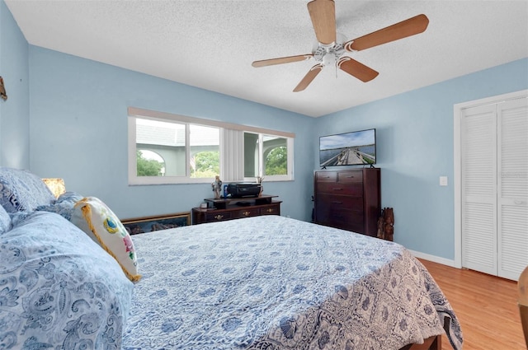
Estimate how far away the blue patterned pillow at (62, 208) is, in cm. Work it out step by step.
Edge pixels: (35, 209), (83, 197)
Actual size ≈ 22.6 cm
Size in pixels = √((83 - 35)² + (209 - 197)²) = 49 px
Focal length ≈ 230 px
Depth = focal length · actual size / size in pixels = 230 · 22.6 / 49 = 106.1 cm
